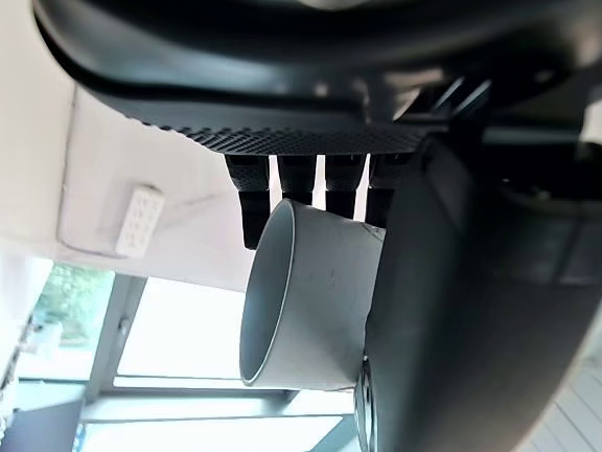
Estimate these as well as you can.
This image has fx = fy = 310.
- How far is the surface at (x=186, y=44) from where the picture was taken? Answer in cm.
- 4.3cm
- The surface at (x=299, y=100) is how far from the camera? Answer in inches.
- 2.0in
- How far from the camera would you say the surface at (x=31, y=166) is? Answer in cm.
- 57.9cm
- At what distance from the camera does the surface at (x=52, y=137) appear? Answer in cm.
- 62.1cm
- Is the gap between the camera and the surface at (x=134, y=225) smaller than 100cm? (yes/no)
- Yes
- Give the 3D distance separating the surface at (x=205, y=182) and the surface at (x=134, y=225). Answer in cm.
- 22.9cm
